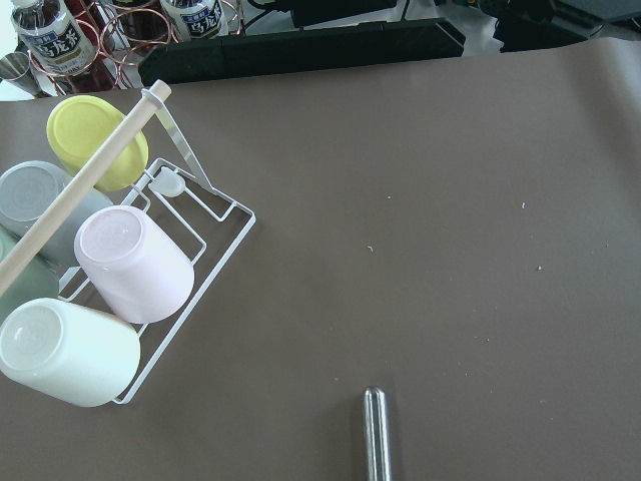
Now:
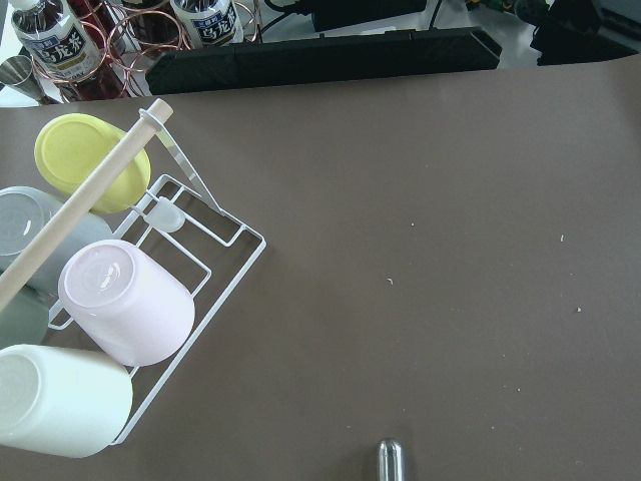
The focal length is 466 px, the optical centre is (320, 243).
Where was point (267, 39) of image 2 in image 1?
[251, 33]
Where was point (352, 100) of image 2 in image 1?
[330, 87]
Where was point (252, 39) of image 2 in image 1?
[237, 33]
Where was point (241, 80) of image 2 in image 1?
[228, 71]
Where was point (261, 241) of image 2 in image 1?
[251, 216]
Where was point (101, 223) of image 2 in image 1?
[105, 199]
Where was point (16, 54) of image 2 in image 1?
[13, 51]
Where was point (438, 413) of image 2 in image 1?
[416, 363]
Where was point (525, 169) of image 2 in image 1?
[489, 146]
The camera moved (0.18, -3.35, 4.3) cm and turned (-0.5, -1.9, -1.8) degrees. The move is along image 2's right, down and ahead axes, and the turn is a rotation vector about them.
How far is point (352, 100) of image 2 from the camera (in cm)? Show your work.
In image 1: (330, 87)
Lens distortion: small
With the camera's turn undone = (330, 87) rotated by (0.5, 1.9, 1.8) degrees = (351, 83)
Disparity in y = 83 − 100 = -17 px
Pixels from centre = 83 − 243 = -160 px
Depth = (focal length × move down − pixels from centre × move ahead) / disparity = (466 × (-3.35) − (-160) × 4.3) / (-17) = (-1561.1 − (-688)) / (-17) = -873.1 / (-17) = 51.4 cm
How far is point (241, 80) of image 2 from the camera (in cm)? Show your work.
In image 1: (228, 71)
Lens distortion: small
With the camera's turn undone = (228, 71) rotated by (0.5, 1.9, 1.8) degrees = (249, 65)
Disparity in y = 65 − 80 = -15 px
Pixels from centre = 65 − 243 = -178 px
Depth = (focal length × move down − pixels from centre × move ahead) / disparity = (466 × (-3.35) − (-178) × 4.3) / (-15) = (-1561.1 − (-765.4)) / (-15) = -795.7 / (-15) = 53.0 cm
